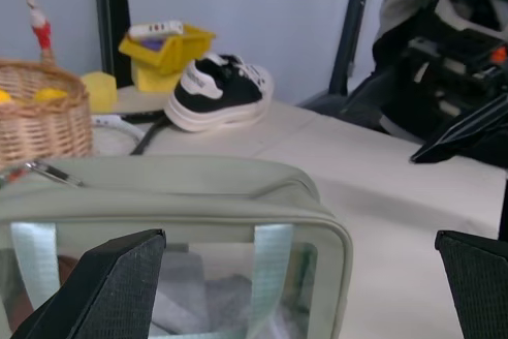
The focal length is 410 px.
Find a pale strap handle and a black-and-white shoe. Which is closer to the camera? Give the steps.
Pale strap handle: at (272, 276), depth ≈ 25.8 cm
Black-and-white shoe: at (215, 89), depth ≈ 65.9 cm
Comparison: 25.8 < 65.9
Answer: pale strap handle
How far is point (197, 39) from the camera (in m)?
0.844
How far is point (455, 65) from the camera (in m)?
0.261
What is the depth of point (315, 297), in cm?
28.5
